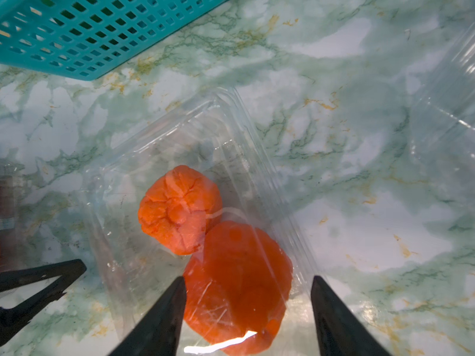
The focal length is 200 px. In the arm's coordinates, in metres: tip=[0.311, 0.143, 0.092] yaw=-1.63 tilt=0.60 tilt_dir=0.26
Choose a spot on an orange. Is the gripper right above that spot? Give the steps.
Orange: at (181, 199)
Going straight down, the gripper lands at: (252, 269)
Offset right in the picture: about -0.055 m
Offset up in the picture: about 0.038 m
Picture right, in the arm's axes = (cos(yaw), sin(yaw)) = (cos(-1.63), sin(-1.63)) = (-0.059, -0.998)
Picture up, in the arm's axes = (-sin(yaw), cos(yaw)) = (0.998, -0.059)
Move = offset right * picture right + offset up * picture up = -0.055 * (-0.059, -0.998) + 0.038 * (0.998, -0.059) = (0.041, 0.053) m
Goal = tip + move = (0.311, 0.143) + (0.041, 0.053) = (0.352, 0.196) m
Distance to move = sqrt(0.041^2 + 0.053^2) = 0.067 m
Lined up (within 0.02 m)? 0.067 >= 0.02, so no
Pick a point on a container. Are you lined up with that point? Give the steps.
Container: at (205, 136)
Going straight down, the gripper lands at: (252, 269)
Offset right in the picture: about -0.058 m
Offset up in the picture: about 0.096 m
Picture right, in the arm's axes = (cos(yaw), sin(yaw)) = (cos(-1.63), sin(-1.63)) = (-0.059, -0.998)
Picture up, in the arm's axes = (-sin(yaw), cos(yaw)) = (0.998, -0.059)
Move = offset right * picture right + offset up * picture up = -0.058 * (-0.059, -0.998) + 0.096 * (0.998, -0.059) = (0.099, 0.052) m
Goal = tip + move = (0.311, 0.143) + (0.099, 0.052) = (0.410, 0.195) m
Distance to move = sqrt(0.099^2 + 0.052^2) = 0.112 m
Lined up (within 0.02 m)? 0.112 >= 0.02, so no
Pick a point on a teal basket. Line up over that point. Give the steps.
Teal basket: at (70, 39)
Going straight down, the gripper lands at: (252, 269)
Offset right in the picture: about -0.158 m
Offset up in the picture: about 0.163 m
Picture right, in the arm's axes = (cos(yaw), sin(yaw)) = (cos(-1.63), sin(-1.63)) = (-0.059, -0.998)
Picture up, in the arm's axes = (-sin(yaw), cos(yaw)) = (0.998, -0.059)
Move = offset right * picture right + offset up * picture up = -0.158 * (-0.059, -0.998) + 0.163 * (0.998, -0.059) = (0.172, 0.148) m
Goal = tip + move = (0.311, 0.143) + (0.172, 0.148) = (0.483, 0.291) m
Distance to move = sqrt(0.172^2 + 0.148^2) = 0.227 m
Lined up already (within 0.02 m)? 0.227 >= 0.02, so no
